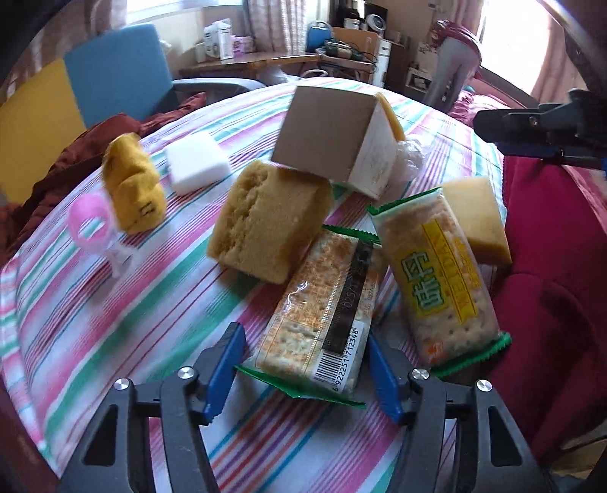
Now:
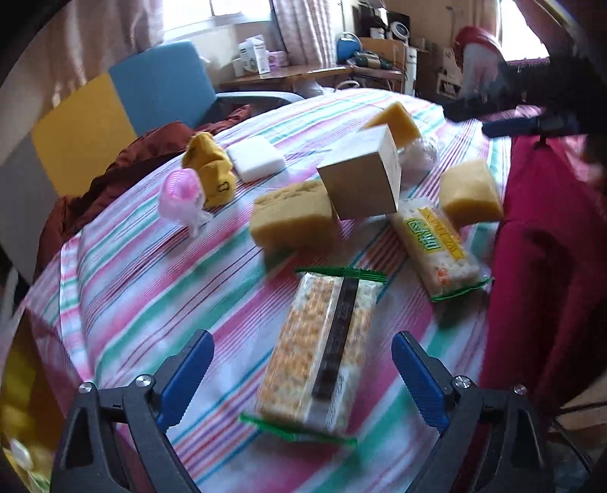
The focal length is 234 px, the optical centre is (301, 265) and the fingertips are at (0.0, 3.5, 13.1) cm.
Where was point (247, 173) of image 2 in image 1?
[182, 184]
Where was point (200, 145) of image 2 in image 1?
[119, 154]
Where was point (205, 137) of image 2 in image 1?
[126, 142]
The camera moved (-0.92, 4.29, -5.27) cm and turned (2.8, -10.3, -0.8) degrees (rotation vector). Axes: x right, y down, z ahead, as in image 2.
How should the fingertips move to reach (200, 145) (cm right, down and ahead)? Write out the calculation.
Match in image 1: (119, 154)
Lens distortion: too large to triangulate
Depth by eye ≈ 19.9 cm
Right of the camera ≈ -10.3 cm
Down from the camera ≈ -12.3 cm
From the fingertips = (right, down, depth) - fingertips = (-10.3, -12.3, 19.9) - (0.0, 3.5, 13.1) = (-10.3, -15.8, 6.8) cm
Between the fingers? no
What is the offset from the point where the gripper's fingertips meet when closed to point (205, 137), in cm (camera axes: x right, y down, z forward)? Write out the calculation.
Match in image 1: (126, 142)
Lens distortion: too large to triangulate
Depth by eye ≈ 20.0 cm
Right of the camera ≈ -9.9 cm
Down from the camera ≈ -13.2 cm
From the fingertips = (right, down, depth) - fingertips = (-9.9, -13.2, 20.0) - (0.0, 3.5, 13.1) = (-9.9, -16.7, 6.9) cm
Between the fingers? no
